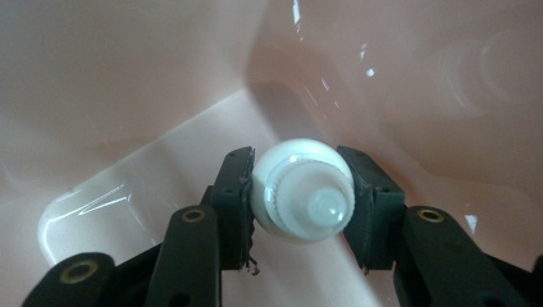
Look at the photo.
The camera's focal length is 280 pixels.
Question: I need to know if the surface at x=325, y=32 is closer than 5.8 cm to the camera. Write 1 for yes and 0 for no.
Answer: 0

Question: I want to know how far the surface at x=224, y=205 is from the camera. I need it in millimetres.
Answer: Close to 74 mm.

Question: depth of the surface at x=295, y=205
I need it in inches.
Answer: That's 2.9 in.

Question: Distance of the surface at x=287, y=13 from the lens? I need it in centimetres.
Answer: Around 14.4 cm.

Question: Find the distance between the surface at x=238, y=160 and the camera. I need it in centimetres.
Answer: Roughly 9.4 cm.

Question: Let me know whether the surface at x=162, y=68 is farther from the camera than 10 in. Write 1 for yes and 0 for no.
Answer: 0

